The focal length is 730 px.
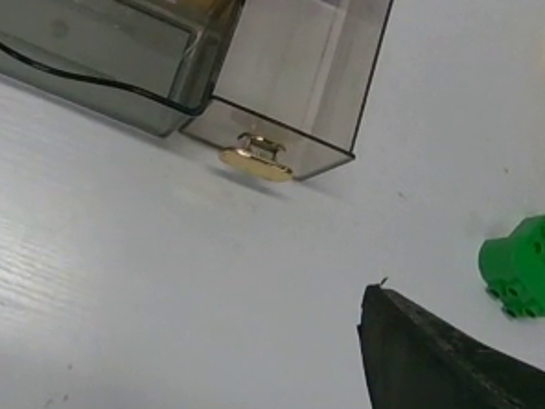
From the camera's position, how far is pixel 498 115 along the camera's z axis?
48.0cm

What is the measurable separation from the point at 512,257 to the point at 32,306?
0.271 meters

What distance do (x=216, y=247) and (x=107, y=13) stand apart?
143mm

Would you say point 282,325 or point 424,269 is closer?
point 282,325

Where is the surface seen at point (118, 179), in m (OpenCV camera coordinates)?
(-0.083, -0.013, 0.384)

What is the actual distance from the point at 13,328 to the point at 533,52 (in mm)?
372

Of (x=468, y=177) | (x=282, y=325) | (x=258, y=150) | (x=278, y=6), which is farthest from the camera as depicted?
(x=468, y=177)

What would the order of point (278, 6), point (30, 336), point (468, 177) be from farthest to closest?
point (468, 177), point (278, 6), point (30, 336)

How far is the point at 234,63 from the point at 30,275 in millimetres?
167

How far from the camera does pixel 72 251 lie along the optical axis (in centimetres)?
36.9

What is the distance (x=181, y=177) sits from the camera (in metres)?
0.397

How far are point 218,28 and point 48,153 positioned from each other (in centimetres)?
11.0

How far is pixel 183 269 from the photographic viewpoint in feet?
1.276

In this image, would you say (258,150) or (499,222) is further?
(499,222)

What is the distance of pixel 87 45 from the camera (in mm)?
387

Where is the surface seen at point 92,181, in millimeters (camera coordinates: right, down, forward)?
(-96, -12, 379)

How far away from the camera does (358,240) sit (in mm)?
430

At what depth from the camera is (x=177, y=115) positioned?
1.128 ft

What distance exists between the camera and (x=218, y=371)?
388 mm

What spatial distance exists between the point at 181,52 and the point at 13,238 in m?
0.140

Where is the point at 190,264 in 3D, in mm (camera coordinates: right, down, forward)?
(-45, 33, 391)

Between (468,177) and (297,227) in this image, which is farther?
(468,177)

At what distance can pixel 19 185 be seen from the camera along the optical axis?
36.4 cm
